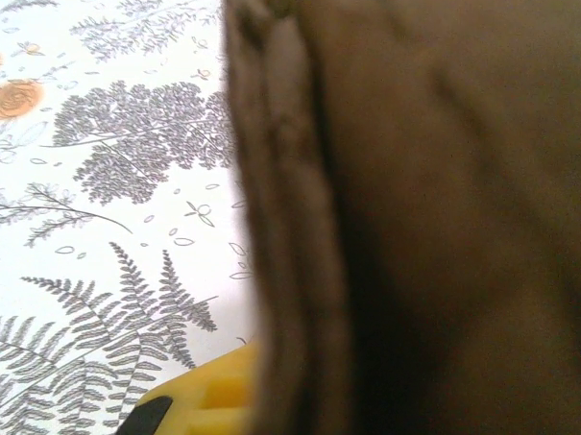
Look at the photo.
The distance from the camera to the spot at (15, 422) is 15.9 cm.
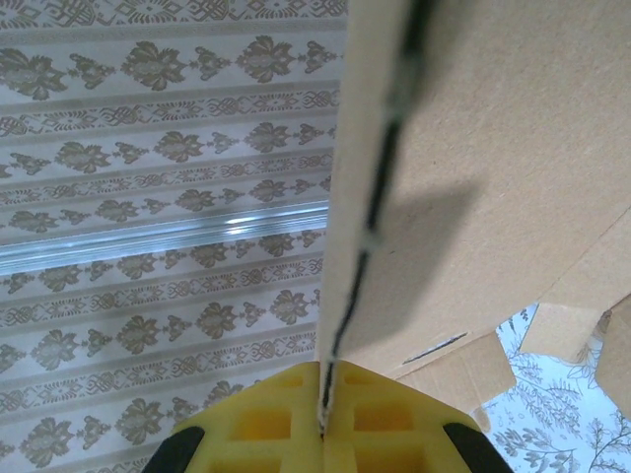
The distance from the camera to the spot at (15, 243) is 69.0 cm.
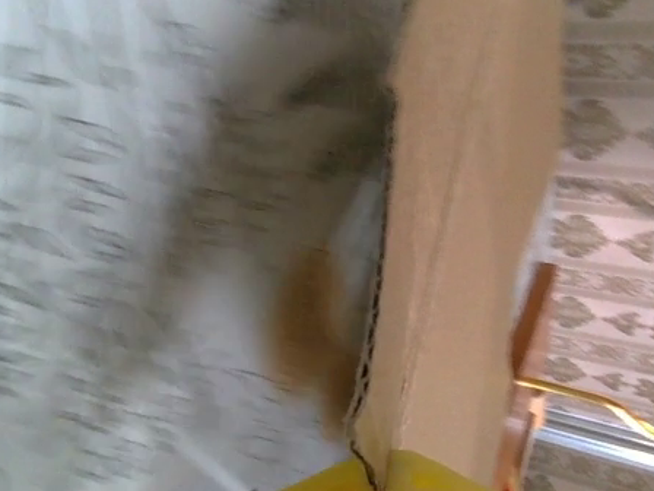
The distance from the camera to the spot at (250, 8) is 11.2 cm.
